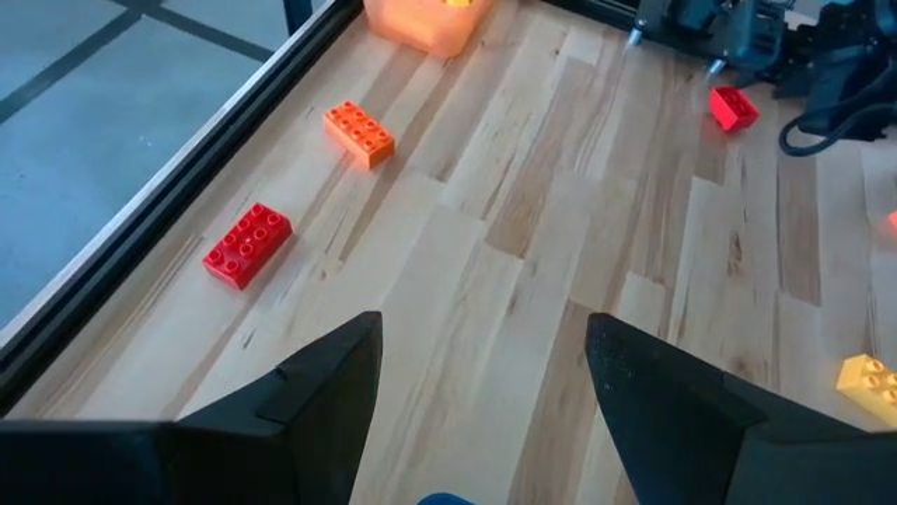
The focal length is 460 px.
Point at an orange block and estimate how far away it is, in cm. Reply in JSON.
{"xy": [356, 131], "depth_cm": 40.4}
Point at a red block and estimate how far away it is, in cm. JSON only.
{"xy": [238, 257], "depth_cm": 33.7}
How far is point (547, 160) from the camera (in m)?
0.44
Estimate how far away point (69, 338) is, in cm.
30.6
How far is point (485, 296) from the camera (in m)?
0.36
